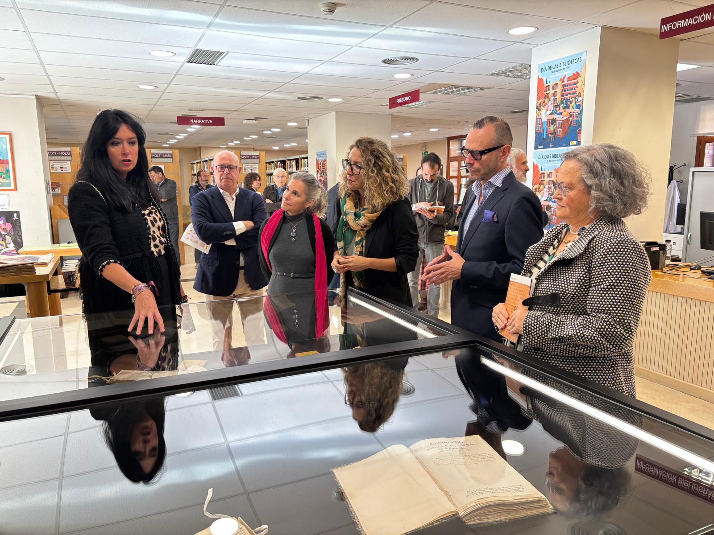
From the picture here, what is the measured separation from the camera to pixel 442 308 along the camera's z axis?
6430 millimetres

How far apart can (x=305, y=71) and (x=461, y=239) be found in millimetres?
4287

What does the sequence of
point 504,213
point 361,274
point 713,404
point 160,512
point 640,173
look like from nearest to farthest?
point 160,512, point 640,173, point 504,213, point 361,274, point 713,404

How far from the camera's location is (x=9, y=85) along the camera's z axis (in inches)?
253

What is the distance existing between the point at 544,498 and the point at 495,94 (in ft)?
25.2

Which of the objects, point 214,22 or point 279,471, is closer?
point 279,471

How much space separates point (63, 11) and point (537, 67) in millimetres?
4239

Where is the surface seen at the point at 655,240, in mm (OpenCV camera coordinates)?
(2924, -260, 4898)

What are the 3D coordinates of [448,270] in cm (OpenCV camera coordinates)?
(39, 1, 216)

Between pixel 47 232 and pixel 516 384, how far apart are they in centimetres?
805

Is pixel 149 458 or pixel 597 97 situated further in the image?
pixel 597 97

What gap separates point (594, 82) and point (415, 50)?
5.61 ft

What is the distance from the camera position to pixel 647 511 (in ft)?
2.58

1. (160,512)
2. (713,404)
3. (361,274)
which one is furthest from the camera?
(713,404)

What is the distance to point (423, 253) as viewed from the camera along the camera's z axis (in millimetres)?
6117

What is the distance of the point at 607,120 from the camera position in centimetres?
453

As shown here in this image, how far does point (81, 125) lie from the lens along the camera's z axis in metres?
10.8

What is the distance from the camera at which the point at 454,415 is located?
1.10 meters

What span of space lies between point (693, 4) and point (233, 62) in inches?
167

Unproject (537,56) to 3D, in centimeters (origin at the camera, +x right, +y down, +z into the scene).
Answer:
(181, -213, 504)

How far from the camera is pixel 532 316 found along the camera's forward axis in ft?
5.07

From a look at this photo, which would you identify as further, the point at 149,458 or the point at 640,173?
the point at 640,173

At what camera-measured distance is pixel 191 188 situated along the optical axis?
841 centimetres
